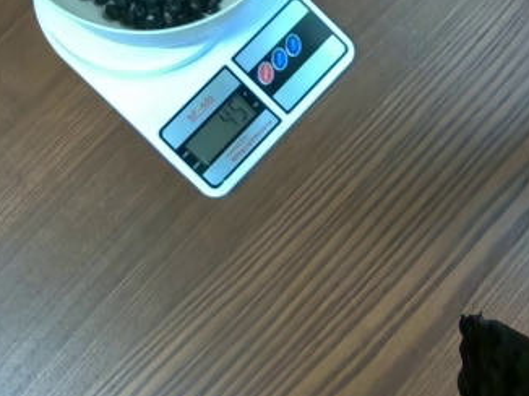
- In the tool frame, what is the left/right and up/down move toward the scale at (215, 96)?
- left by 0.7 centimetres / down by 5.1 centimetres
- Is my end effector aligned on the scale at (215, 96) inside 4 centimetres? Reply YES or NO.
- NO
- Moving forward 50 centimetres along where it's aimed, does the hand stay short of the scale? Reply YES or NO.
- NO
